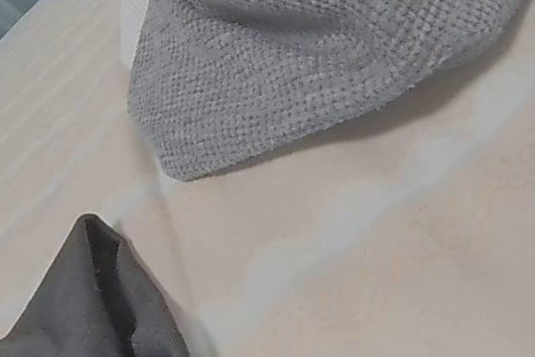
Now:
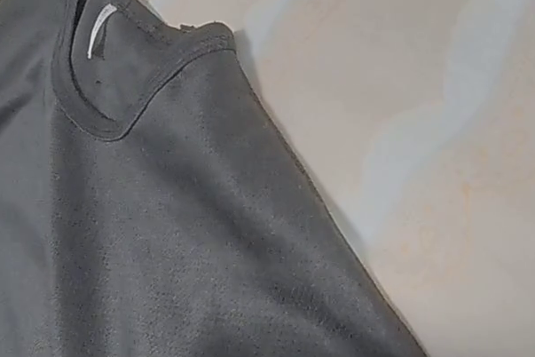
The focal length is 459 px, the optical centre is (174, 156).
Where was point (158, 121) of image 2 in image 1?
out of view
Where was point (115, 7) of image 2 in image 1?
out of view
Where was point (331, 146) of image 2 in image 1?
out of view
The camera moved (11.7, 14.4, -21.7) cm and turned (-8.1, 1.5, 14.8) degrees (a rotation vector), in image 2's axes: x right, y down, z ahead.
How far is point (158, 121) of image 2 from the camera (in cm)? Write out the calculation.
Same point in image 1: out of view, so can't triangulate
Depth ~ 17.2 cm
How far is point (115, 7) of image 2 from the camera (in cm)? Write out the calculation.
Same point in image 1: out of view, so can't triangulate
Depth ~ 23.9 cm
